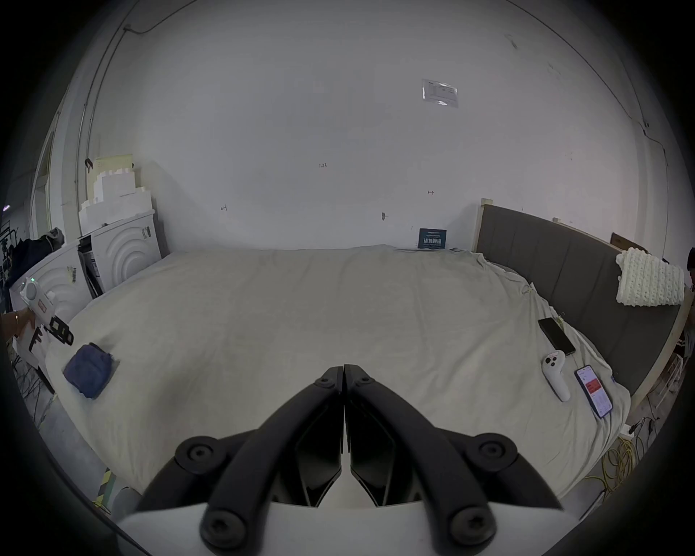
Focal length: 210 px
> Which is nearer to us in this shot, point (289, 176) or point (355, 382)?
Point (355, 382)
> What's the depth of point (210, 171) in this frame? A rough figure will do.
992mm
> So how far away from us is point (365, 164) in this picture? A rough figure will do.
1002mm
> Estimate the distance between the camera and point (479, 183). A rough figure will do.
1003mm
